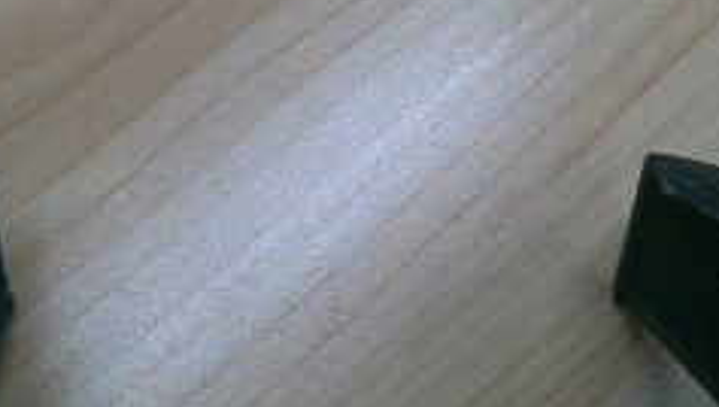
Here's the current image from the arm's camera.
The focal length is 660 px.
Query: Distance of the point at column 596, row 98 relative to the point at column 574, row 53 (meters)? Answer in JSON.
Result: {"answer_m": 0.01}
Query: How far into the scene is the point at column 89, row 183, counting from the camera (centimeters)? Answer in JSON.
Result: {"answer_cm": 10}
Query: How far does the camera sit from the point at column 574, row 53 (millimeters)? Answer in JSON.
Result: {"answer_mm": 120}
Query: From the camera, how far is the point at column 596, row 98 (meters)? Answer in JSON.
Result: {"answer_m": 0.12}
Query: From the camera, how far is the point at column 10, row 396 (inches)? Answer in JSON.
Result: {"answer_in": 3}
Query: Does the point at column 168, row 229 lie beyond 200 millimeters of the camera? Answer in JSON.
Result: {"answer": false}
